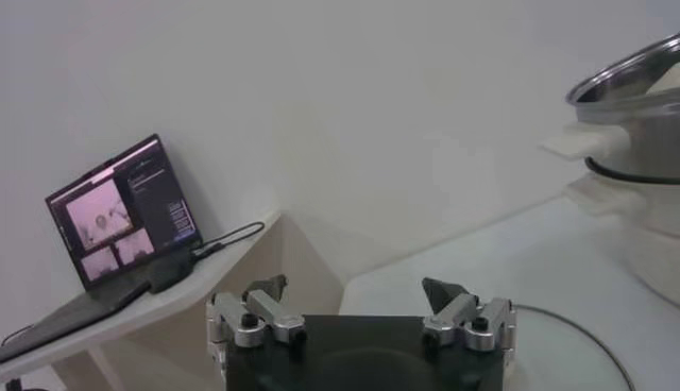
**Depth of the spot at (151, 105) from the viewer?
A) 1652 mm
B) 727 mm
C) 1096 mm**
B)

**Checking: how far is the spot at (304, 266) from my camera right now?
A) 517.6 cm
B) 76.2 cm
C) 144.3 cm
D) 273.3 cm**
B)

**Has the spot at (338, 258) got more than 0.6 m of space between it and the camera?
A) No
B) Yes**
B)

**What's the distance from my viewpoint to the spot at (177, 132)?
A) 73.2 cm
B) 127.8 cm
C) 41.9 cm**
A)

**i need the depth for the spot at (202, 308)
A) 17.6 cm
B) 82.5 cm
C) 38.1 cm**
B)

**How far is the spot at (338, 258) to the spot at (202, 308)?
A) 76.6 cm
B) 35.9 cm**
B)

